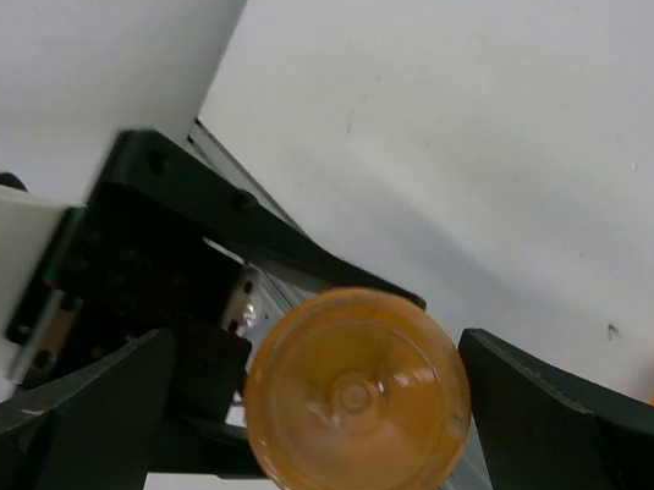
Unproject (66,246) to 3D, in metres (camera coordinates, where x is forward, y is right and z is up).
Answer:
(0.156, -0.086, 0.000)

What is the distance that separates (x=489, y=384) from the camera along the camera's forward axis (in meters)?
0.123

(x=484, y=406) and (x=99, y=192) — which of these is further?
(x=99, y=192)

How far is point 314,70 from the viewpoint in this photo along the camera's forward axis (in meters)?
0.527

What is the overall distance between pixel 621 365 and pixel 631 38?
0.714 feet

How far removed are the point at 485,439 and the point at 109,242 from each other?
135 millimetres

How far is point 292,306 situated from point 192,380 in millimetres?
328

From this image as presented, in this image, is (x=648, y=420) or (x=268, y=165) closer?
(x=648, y=420)

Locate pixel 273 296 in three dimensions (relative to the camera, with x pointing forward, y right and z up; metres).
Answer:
(0.529, -0.059, -0.057)

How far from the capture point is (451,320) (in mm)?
393

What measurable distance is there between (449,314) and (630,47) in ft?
0.741

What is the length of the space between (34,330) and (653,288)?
1.105 feet

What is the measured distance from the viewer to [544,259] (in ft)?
1.144

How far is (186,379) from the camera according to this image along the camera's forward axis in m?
0.186

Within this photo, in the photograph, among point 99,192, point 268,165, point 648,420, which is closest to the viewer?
point 648,420

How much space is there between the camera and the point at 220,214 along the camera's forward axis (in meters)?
0.176

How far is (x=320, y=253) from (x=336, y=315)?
0.055 meters

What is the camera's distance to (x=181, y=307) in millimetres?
189

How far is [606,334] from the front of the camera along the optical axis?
0.317 m

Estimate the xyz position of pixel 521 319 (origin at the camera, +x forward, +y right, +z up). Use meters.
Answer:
(0.355, 0.144, -0.055)

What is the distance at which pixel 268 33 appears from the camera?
0.588m

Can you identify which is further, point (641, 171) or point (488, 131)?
point (488, 131)

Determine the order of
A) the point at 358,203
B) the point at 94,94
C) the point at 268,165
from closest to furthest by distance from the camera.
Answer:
the point at 358,203, the point at 268,165, the point at 94,94
